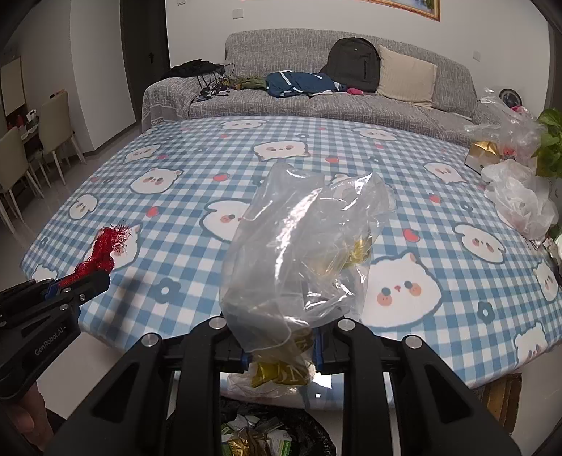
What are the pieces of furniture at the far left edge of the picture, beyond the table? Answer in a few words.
beige chairs
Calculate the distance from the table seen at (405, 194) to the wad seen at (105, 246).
~0.378 m
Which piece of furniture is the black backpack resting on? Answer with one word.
sofa
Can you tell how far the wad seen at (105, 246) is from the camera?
~0.147 m
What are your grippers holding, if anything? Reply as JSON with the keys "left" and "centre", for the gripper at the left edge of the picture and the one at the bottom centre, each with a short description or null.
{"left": "red crinkled item", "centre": "clear plastic bag or wrapper"}
